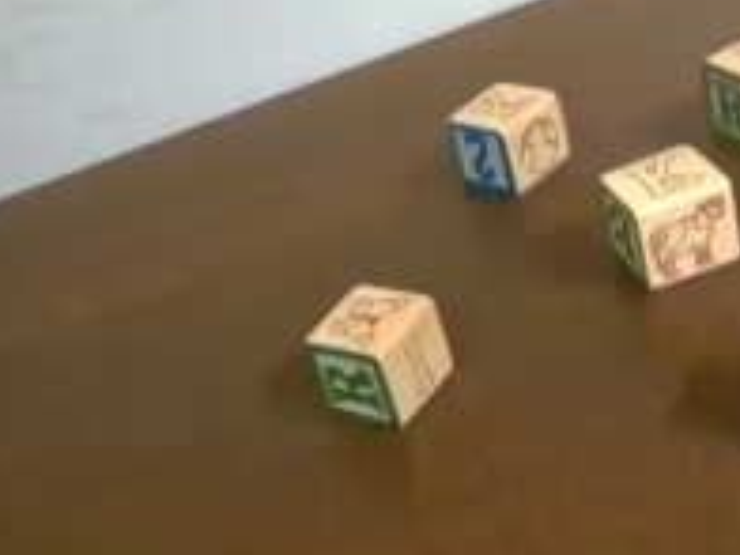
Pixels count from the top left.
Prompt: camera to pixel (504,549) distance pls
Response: 33.7 centimeters

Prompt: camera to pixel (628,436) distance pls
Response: 36.0 centimeters

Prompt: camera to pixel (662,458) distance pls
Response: 34.9 centimeters

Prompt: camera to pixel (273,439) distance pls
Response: 40.0 centimeters

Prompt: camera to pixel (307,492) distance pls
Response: 37.5 centimeters

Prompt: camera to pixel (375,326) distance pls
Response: 38.4 centimeters

